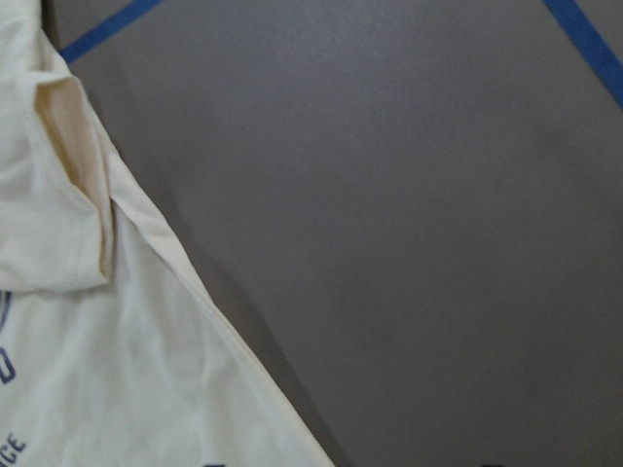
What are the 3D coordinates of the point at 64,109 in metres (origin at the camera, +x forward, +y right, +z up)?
(0.202, -0.112, 0.055)

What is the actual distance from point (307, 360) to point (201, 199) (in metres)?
0.085

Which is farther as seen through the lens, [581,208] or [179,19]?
[179,19]

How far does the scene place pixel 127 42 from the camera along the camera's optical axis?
22.4 cm

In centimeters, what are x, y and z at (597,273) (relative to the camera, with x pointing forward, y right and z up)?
(16.7, 10.6, -1.6)

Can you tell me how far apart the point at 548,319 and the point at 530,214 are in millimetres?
40

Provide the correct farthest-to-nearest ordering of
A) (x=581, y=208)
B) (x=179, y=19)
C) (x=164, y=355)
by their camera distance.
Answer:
(x=179, y=19)
(x=164, y=355)
(x=581, y=208)

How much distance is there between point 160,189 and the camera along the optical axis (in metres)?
0.210

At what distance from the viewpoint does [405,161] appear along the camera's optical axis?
0.617ft

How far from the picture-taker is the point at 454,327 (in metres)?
0.176

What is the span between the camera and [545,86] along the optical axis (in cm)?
18.0

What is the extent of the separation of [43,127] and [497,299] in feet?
0.670

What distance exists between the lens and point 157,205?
209 mm

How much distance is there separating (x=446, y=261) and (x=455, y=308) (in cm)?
1.9

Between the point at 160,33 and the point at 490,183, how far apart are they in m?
0.170

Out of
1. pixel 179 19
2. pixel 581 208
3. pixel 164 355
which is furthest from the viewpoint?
pixel 179 19

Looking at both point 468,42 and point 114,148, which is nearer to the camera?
point 468,42

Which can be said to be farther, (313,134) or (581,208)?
(313,134)

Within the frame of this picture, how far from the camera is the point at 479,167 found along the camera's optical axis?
0.595ft

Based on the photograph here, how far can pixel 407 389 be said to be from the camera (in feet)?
0.579

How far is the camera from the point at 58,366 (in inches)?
8.14

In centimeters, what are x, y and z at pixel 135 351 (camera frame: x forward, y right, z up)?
(20.0, -7.9, -5.3)

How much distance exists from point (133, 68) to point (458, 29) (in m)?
0.153
